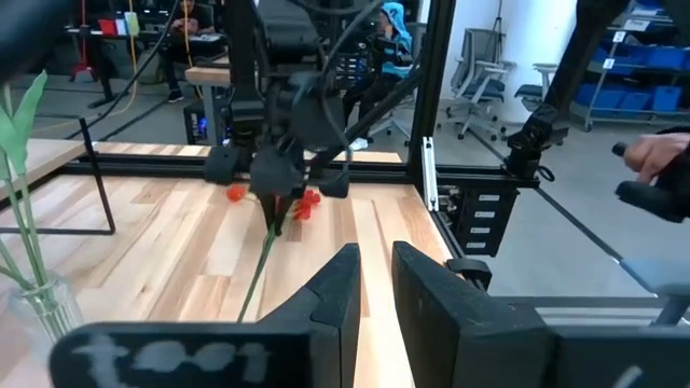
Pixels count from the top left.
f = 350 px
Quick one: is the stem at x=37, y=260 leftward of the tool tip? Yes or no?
yes

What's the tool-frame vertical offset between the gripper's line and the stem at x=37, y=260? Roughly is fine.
0.11 m down

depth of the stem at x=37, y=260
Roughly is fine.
0.33 m

